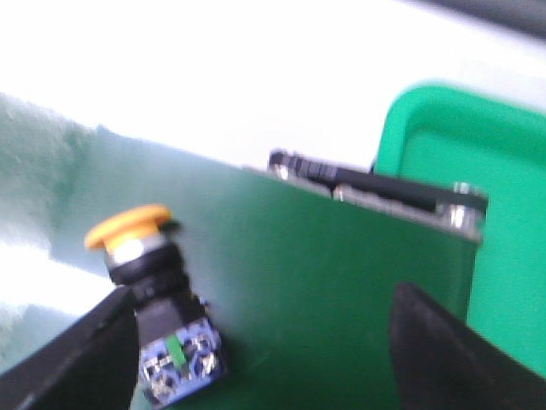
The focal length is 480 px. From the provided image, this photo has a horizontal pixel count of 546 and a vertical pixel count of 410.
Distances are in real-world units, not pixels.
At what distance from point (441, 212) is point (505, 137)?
0.109m

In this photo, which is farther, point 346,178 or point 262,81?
point 262,81

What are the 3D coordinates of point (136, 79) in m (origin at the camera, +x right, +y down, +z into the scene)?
(-0.091, -0.083, 0.319)

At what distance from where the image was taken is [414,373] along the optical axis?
0.095 meters

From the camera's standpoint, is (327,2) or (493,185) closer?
(493,185)

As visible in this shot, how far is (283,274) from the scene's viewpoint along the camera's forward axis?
0.234m

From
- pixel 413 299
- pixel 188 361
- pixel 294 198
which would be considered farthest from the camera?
pixel 294 198

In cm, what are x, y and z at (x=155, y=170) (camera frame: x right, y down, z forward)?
(-5.8, -1.7, 23.9)

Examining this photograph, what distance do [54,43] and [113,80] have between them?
0.046 metres

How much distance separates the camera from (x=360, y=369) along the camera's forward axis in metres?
0.229

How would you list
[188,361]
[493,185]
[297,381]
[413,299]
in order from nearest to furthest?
[413,299] → [188,361] → [297,381] → [493,185]

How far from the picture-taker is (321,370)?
0.227 metres

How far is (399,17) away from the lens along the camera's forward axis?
0.364 metres

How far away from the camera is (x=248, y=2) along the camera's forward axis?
350 mm

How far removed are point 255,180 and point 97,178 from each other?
0.077m

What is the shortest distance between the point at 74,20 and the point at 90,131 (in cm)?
13.2

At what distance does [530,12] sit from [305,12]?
0.162 metres

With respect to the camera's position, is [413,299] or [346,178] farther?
[346,178]

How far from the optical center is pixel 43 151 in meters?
0.270

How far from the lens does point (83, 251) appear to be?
0.225 metres

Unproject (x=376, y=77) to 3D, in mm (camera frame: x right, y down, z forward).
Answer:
(75, -92, 349)

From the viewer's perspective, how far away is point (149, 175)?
0.780ft

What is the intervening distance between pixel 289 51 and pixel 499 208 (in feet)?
0.590
